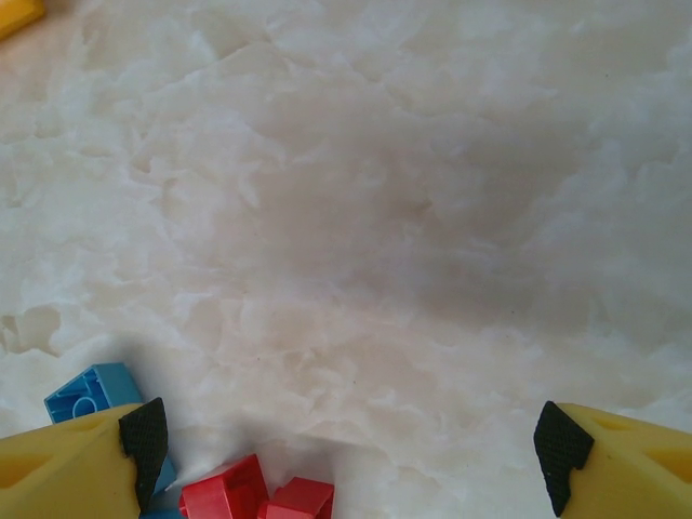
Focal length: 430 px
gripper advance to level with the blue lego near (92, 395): 0.08 m.
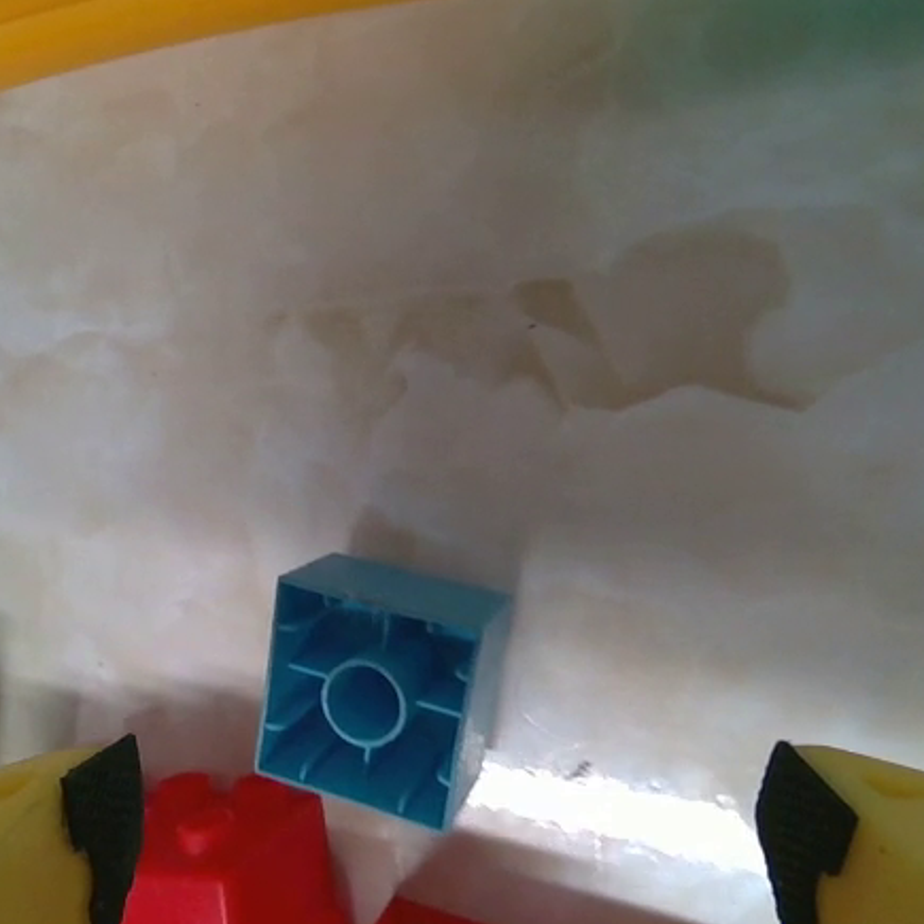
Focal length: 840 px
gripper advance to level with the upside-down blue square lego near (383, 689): 0.03 m.
